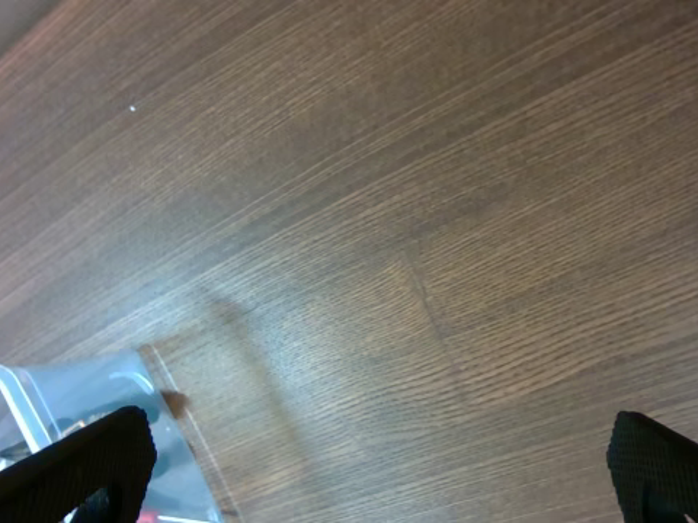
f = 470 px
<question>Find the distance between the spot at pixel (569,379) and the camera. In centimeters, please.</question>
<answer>24.3 centimeters</answer>
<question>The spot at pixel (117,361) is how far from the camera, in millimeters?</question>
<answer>330 millimeters</answer>
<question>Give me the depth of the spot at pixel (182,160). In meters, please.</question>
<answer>0.326 meters</answer>
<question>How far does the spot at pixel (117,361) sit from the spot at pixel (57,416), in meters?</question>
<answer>0.073 meters</answer>
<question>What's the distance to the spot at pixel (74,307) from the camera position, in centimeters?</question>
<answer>36.6 centimeters</answer>
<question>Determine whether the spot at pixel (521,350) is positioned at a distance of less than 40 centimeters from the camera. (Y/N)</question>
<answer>Y</answer>
